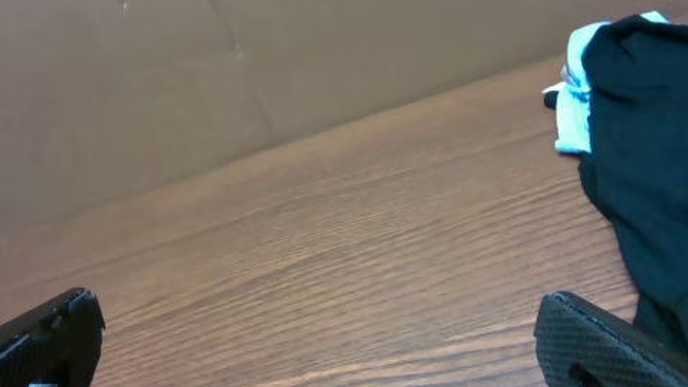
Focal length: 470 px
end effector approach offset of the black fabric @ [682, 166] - 20.7 centimeters.
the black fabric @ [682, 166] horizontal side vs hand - Right.
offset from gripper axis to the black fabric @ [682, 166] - 24.4 centimeters right; 7.1 centimeters down.
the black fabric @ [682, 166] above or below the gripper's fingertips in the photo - Above.
